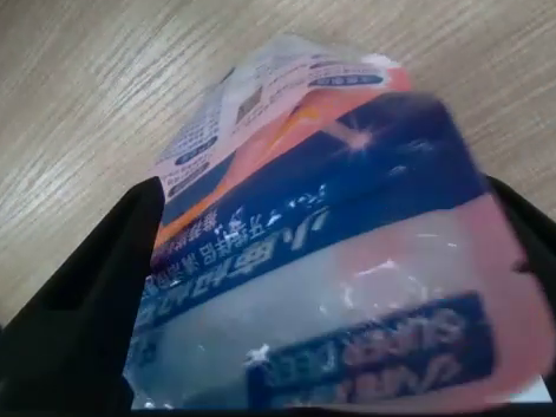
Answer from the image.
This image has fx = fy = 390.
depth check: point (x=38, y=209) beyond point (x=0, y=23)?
Yes.
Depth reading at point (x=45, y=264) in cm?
Roughly 31.4 cm from the viewpoint.
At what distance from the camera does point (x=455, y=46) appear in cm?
Around 18.6 cm.
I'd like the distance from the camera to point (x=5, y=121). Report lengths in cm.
It's about 26.6 cm away.
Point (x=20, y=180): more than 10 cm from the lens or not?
Yes.
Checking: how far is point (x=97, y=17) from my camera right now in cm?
About 22.1 cm from the camera.
